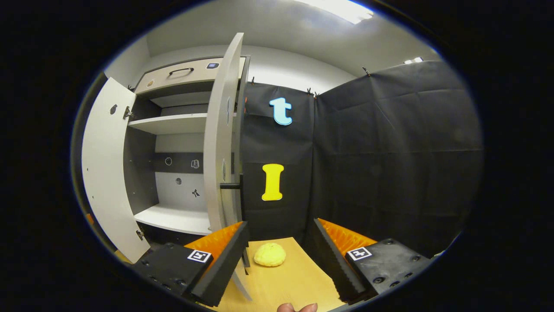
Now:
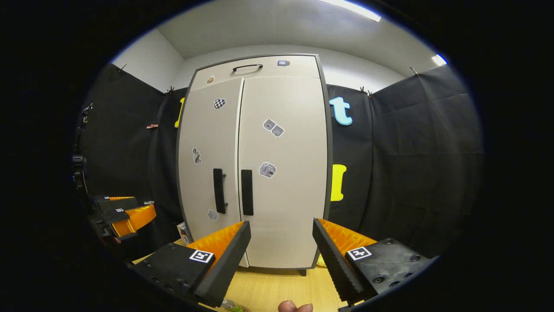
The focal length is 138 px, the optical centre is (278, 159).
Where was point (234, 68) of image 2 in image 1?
[171, 72]
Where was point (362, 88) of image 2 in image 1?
[308, 89]
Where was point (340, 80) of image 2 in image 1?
[287, 81]
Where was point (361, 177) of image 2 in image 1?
[300, 177]
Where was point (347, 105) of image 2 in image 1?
[288, 106]
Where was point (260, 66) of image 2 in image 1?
[192, 69]
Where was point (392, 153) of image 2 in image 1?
[332, 152]
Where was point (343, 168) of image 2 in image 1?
[280, 167]
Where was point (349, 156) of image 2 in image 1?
[287, 155]
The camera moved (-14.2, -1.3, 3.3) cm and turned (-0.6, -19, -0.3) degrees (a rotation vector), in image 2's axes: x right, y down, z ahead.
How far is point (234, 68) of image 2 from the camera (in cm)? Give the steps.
Match in image 1: (171, 72)
Lens distortion: too large to triangulate
Depth ≈ 40.8 cm
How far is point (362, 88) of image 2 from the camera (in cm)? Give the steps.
Match in image 1: (308, 89)
Lens distortion: too large to triangulate
Depth ≈ 110.0 cm
